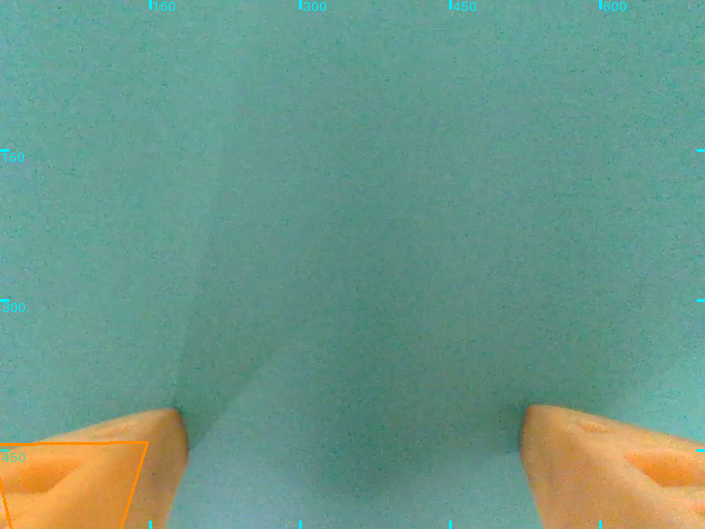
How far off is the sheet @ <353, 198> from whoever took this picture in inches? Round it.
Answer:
3 in
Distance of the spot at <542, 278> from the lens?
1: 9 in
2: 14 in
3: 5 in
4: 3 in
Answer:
4
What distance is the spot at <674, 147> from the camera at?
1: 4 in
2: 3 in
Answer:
2
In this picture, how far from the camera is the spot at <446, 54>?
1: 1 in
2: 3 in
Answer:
2
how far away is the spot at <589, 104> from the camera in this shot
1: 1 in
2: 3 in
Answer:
2
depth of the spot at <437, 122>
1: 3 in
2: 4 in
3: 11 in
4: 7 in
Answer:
1
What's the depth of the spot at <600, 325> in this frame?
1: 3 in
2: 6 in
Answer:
1
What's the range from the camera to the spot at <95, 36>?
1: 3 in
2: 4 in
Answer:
1
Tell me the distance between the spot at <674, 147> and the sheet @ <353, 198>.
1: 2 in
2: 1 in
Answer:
1
